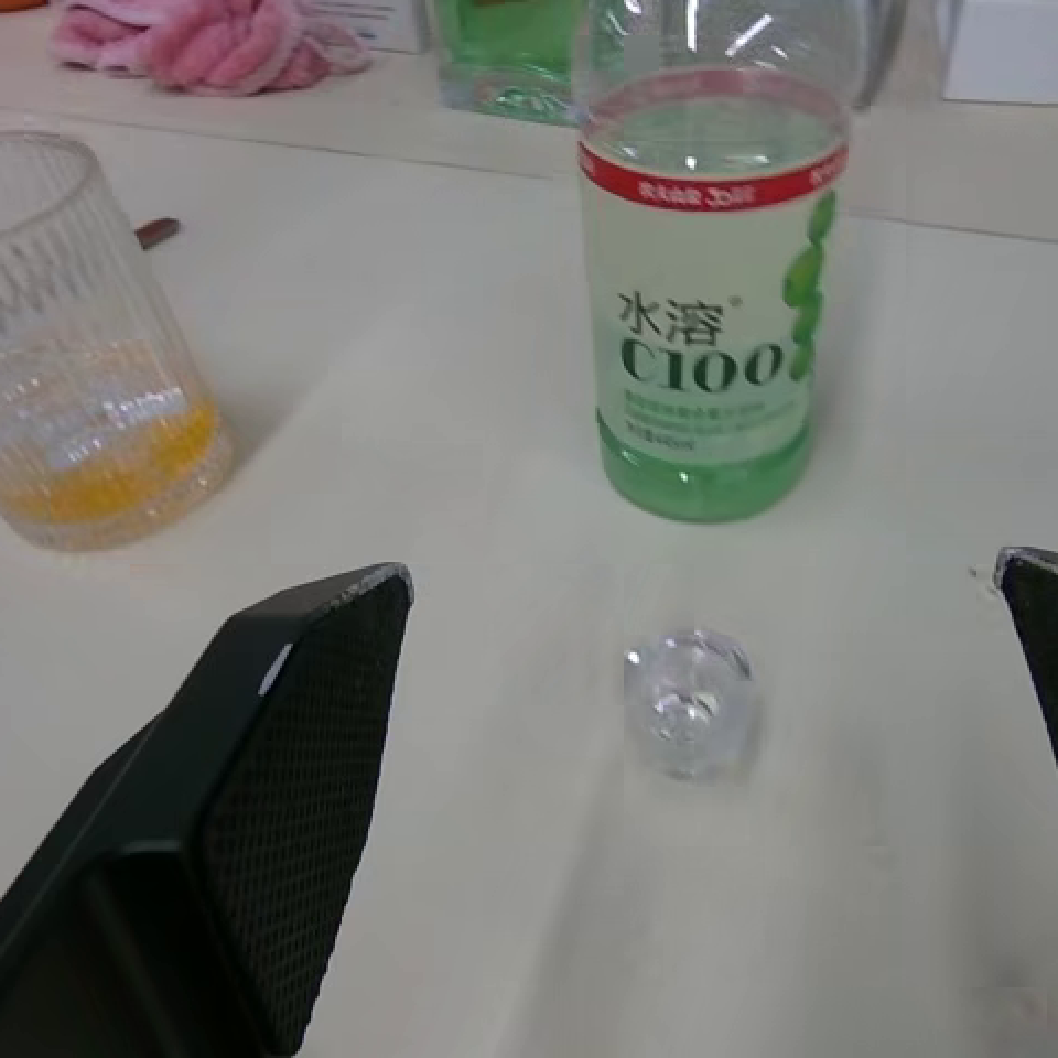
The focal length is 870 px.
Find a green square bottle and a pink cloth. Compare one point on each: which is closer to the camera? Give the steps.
Green square bottle: at (715, 104), depth ≈ 17.2 cm
Pink cloth: at (199, 45), depth ≈ 47.6 cm
Depths: 17.2 < 47.6
Closer: green square bottle
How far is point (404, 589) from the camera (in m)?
0.096
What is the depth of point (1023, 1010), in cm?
16.1
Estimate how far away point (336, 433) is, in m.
0.288
